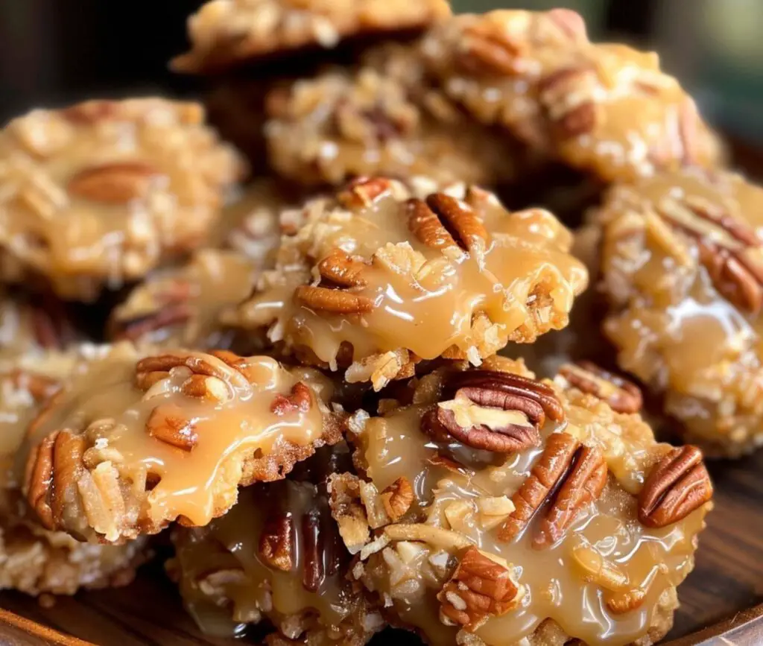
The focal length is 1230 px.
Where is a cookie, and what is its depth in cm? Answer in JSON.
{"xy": [412, 279], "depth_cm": 20.9}
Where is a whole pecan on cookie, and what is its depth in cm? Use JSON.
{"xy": [493, 411], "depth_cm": 21.1}
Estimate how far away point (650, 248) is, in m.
0.251
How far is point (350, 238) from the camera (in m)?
0.220
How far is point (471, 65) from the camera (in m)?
0.271
